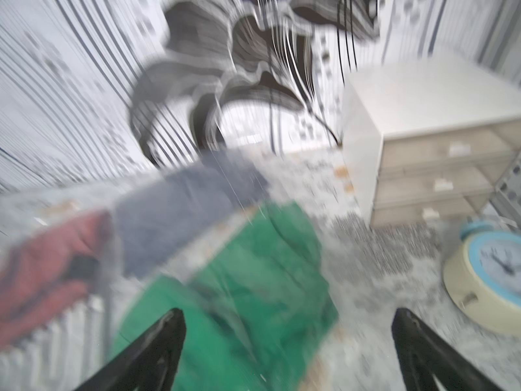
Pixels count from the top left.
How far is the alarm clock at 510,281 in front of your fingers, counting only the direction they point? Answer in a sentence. In the gripper's forward direction, the gap from the tips to the alarm clock at 510,281 measures 3.4 inches.
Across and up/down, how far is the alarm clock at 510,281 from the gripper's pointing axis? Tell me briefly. You'd move 8.0 inches right and 2.7 inches down.
